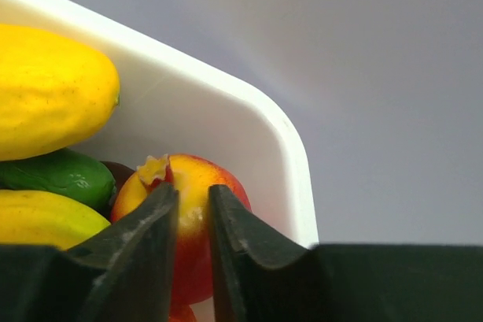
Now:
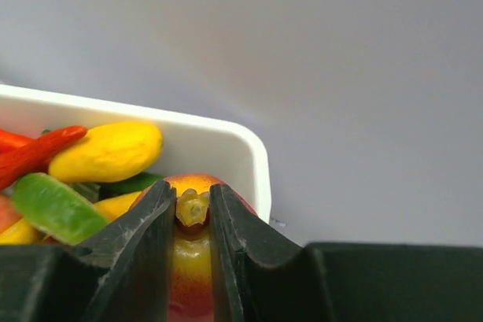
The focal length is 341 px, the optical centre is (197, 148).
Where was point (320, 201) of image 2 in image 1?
[334, 237]
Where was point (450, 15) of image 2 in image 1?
out of view
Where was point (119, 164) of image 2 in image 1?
[1, 125]
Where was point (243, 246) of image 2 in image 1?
on the gripper
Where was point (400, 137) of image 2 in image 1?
out of view
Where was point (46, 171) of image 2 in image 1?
out of view
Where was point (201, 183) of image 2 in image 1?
moved
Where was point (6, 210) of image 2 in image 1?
out of view
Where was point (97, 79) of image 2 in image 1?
out of view
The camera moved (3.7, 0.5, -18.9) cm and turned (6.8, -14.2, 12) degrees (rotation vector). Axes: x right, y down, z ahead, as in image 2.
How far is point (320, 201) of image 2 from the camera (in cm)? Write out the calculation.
In image 1: (334, 237)
Lens distortion: small
Corrected for the turn = (334, 237) rotated by (-6.8, 14.2, -12) degrees = (478, 253)
Shift in x = 478 - 320 = 158 px
Pixels from centre = 478 - 197 = 281 px
Depth = (focal length * move right - pixels from centre * move ahead) / shift = (341 * 3.7 - 281 * (-18.9)) / 158 = (1261.7 - (-5310.9)) / 158 = 6572.6 / 158 = 41.6 cm
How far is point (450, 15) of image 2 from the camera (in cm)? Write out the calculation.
In image 1: out of view, so can't triangulate
Depth ≈ 24.5 cm
